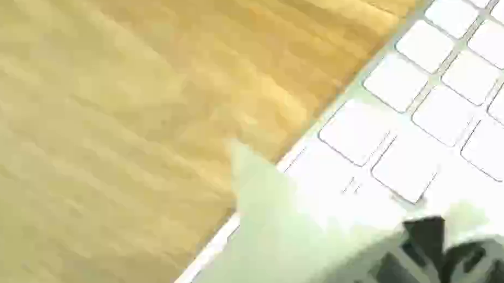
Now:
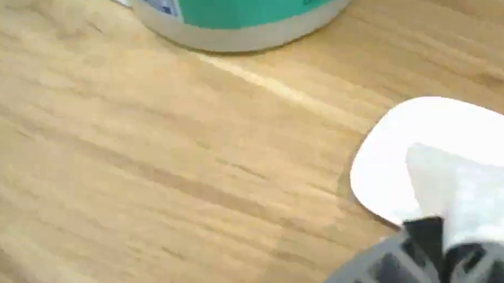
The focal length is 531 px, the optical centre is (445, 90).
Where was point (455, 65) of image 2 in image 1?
out of view
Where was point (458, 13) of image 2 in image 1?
out of view
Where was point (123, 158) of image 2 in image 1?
out of view
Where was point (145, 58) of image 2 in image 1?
out of view
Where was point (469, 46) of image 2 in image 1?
out of view
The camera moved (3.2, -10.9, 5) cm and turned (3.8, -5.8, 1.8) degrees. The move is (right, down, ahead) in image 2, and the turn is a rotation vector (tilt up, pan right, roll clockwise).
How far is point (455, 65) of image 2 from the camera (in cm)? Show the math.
Same point in image 1: out of view, so can't triangulate
Depth ≈ 23.5 cm
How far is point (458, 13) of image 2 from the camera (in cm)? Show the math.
Same point in image 1: out of view, so can't triangulate
Depth ≈ 25.5 cm
